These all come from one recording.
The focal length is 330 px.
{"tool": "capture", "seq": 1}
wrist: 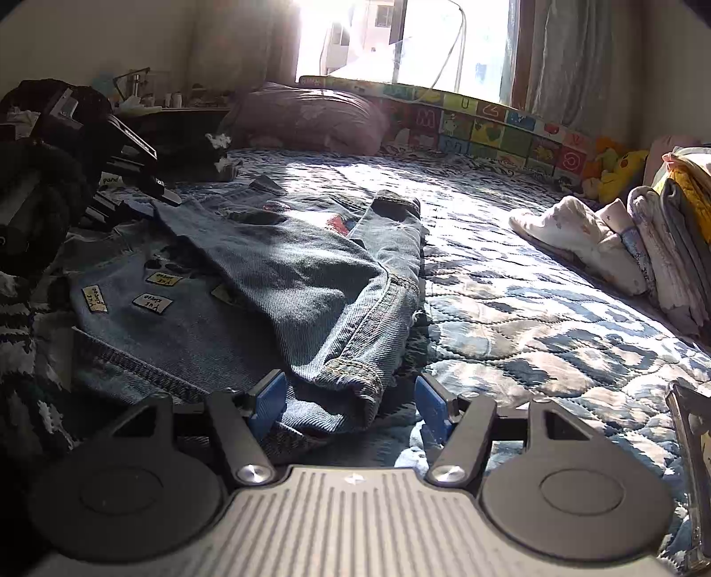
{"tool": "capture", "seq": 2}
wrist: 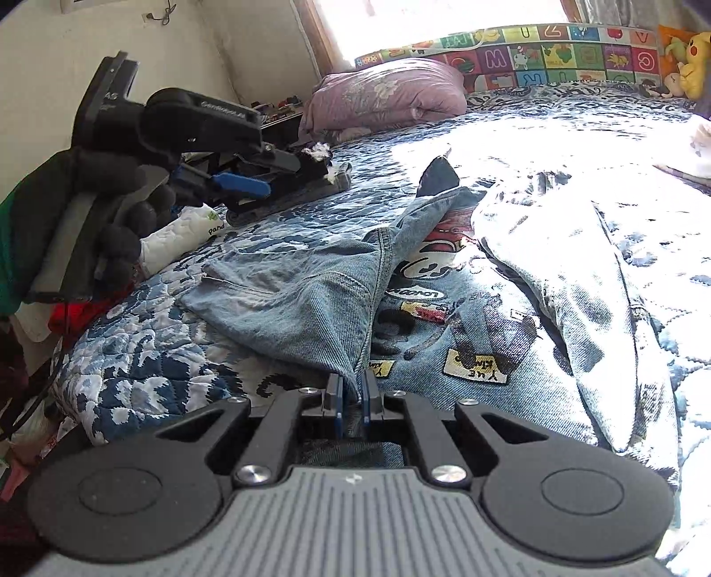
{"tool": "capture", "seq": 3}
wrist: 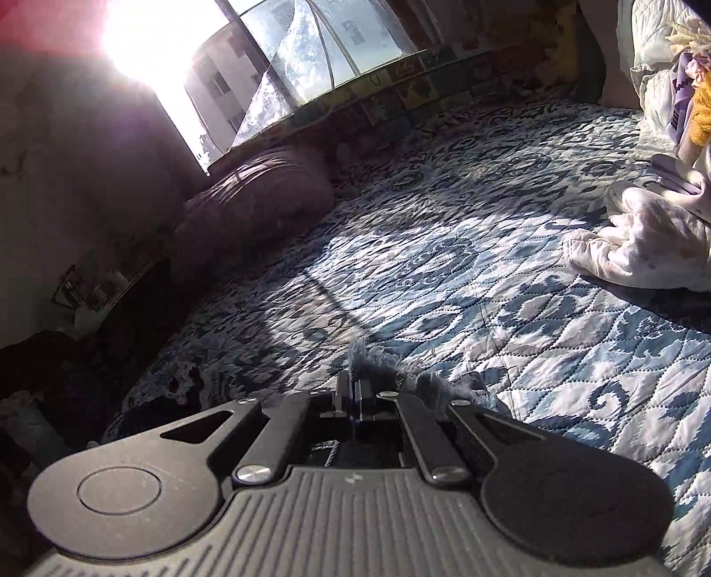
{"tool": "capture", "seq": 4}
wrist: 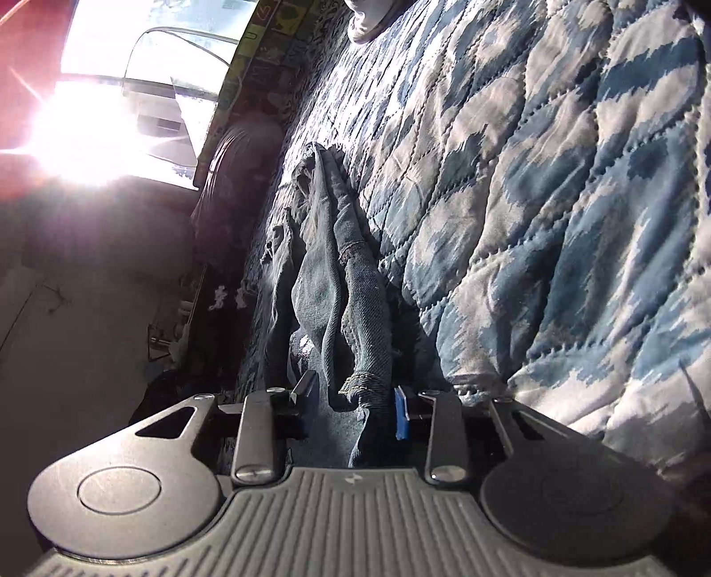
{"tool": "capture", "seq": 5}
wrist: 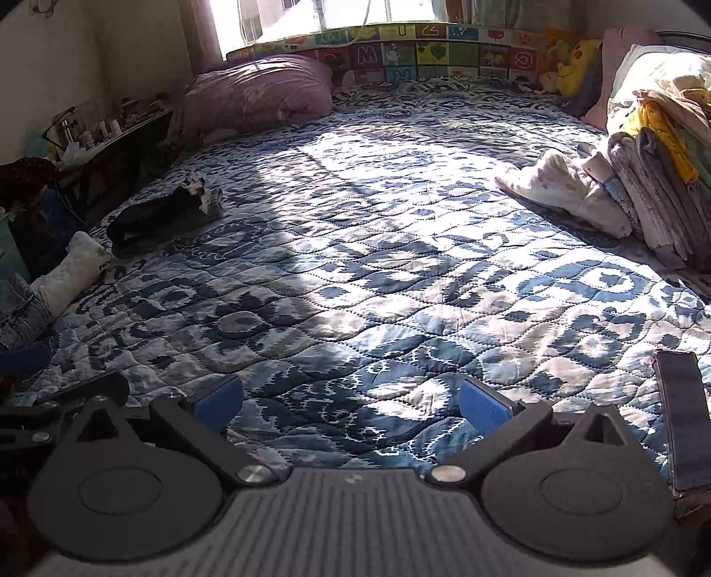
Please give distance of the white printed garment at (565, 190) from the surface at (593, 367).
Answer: 31.3 cm
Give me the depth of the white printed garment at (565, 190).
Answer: 43.3 cm
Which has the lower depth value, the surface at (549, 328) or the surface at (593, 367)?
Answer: the surface at (593, 367)
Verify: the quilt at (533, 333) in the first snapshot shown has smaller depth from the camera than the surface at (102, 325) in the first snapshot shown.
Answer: no
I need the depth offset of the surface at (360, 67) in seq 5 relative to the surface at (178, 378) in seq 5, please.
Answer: 113.3 cm
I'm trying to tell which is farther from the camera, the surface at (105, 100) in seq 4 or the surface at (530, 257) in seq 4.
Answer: the surface at (105, 100) in seq 4
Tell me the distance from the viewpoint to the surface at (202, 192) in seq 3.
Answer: 162.4 cm
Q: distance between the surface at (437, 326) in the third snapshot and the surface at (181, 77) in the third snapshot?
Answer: 188.9 cm
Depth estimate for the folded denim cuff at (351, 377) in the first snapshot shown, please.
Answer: 14.8 cm
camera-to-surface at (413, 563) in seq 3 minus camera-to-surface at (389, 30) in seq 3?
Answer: -117.8 cm
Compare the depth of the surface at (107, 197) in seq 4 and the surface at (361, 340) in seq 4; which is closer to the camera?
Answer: the surface at (361, 340) in seq 4
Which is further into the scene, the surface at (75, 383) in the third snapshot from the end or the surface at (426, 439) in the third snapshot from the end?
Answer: the surface at (75, 383) in the third snapshot from the end
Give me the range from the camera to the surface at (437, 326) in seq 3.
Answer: 40.9 cm
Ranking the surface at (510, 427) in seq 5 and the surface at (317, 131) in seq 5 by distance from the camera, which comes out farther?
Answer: the surface at (317, 131) in seq 5
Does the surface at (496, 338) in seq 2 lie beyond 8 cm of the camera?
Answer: yes
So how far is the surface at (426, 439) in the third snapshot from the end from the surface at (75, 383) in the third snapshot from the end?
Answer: 146.8 cm
